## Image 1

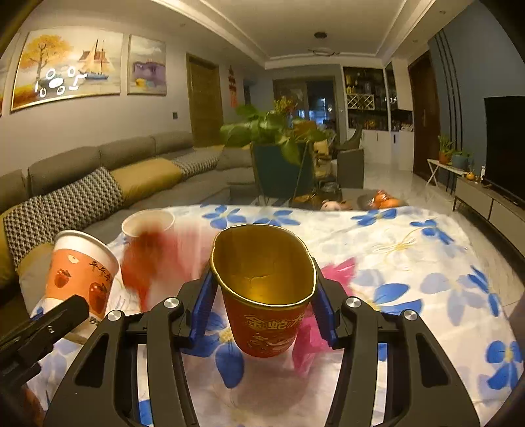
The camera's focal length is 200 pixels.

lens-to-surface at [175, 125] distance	2.18m
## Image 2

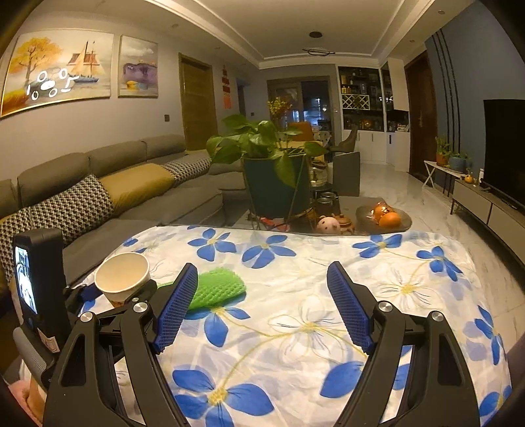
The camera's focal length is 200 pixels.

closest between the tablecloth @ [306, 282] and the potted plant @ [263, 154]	the tablecloth
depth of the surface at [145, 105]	1.70m
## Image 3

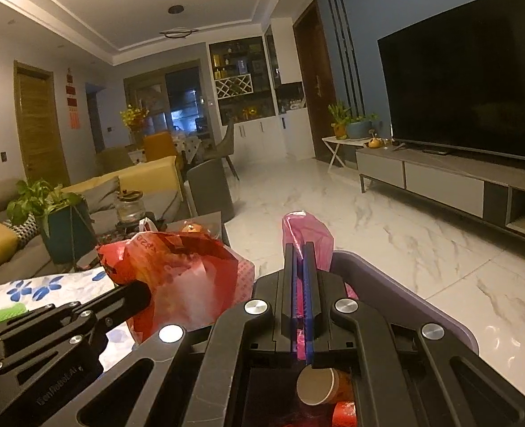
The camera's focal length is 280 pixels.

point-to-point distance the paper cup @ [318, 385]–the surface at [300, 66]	4.49m
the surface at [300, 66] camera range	3.96m
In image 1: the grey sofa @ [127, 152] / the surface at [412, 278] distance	1.88m
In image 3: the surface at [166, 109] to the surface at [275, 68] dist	2.07m
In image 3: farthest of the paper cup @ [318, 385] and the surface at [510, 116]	the surface at [510, 116]
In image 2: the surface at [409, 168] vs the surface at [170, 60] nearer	the surface at [170, 60]
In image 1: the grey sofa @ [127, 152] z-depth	1.38m
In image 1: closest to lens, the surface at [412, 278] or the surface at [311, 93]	the surface at [412, 278]
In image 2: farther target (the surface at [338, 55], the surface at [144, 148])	the surface at [338, 55]
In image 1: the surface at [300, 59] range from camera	3.64m
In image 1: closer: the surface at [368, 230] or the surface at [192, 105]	the surface at [368, 230]
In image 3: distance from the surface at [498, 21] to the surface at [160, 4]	3.69m
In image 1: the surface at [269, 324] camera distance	0.09m
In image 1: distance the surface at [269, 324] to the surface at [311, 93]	5.08m
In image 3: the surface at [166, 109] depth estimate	4.59m
